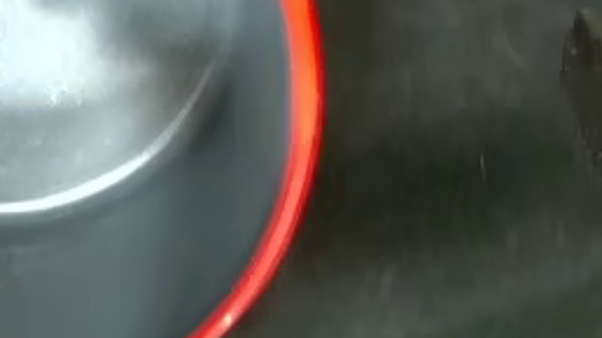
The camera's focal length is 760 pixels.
1. Calculate the distance from pixel <297, 182> to pixel <208, 29>. In mm, please.
60
2. Next: pixel <110, 266> or pixel <572, 315>, which is closer to the camera?
pixel <110, 266>
3. 400 mm: is pixel <176, 131> farther than that from the camera? Answer yes or no.
no
